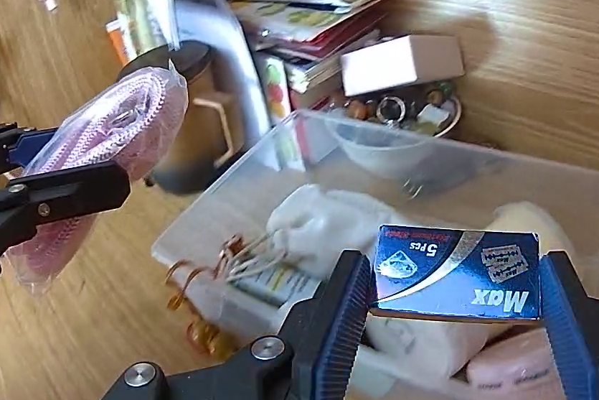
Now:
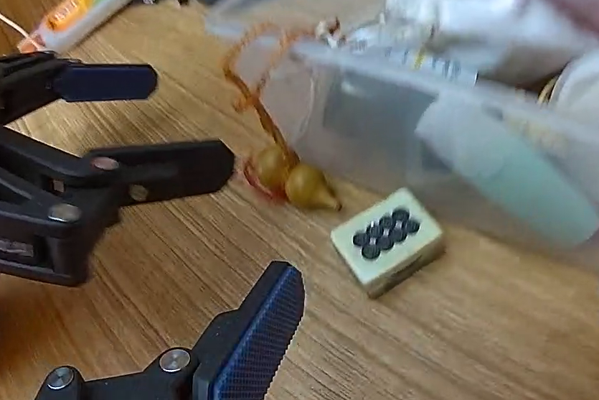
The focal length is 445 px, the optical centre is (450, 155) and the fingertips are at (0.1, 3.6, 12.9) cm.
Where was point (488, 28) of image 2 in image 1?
[316, 249]
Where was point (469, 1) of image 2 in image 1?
[304, 231]
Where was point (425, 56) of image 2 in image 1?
[285, 272]
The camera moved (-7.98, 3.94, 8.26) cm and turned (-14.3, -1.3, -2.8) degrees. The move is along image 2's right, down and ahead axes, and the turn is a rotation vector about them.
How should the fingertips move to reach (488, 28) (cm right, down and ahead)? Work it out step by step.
Match in image 1: (316, 249)
Lens distortion: small
Corrected for the turn = (316, 249) rotated by (14.3, 1.3, 2.8) degrees = (328, 130)
Parallax in x = 328 - 488 = -160 px
Pixels from centre = 328 - 450 = -122 px
Depth = (focal length * move right - pixels from centre * move ahead) / parallax = (445 * (-7.98) - (-122) * 8.26) / (-160) = (-3551.1 - (-1007.72)) / (-160) = -2543.38 / (-160) = 15.9 cm
Right of the camera: about 1.4 cm
Down from the camera: about -4.7 cm
From the fingertips = (right, down, depth) - fingertips = (1.4, -4.7, 15.9) - (0.1, 3.6, 12.9) = (1.3, -8.3, 3.0) cm
Between the fingers? no
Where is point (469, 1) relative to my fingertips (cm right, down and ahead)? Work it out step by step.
Match in image 1: (304, 231)
Lens distortion: small
Corrected for the turn = (304, 231) rotated by (14.3, 1.3, 2.8) degrees = (316, 112)
Parallax in x = 316 - 469 = -153 px
Pixels from centre = 316 - 450 = -134 px
Depth = (focal length * move right - pixels from centre * move ahead) / parallax = (445 * (-7.98) - (-134) * 8.26) / (-153) = (-3551.1 - (-1106.84)) / (-153) = -2444.26 / (-153) = 16.0 cm
Right of the camera: about 0.7 cm
Down from the camera: about -5.7 cm
From the fingertips = (right, down, depth) - fingertips = (0.7, -5.7, 16.0) - (0.1, 3.6, 12.9) = (0.6, -9.3, 3.1) cm
Between the fingers? no
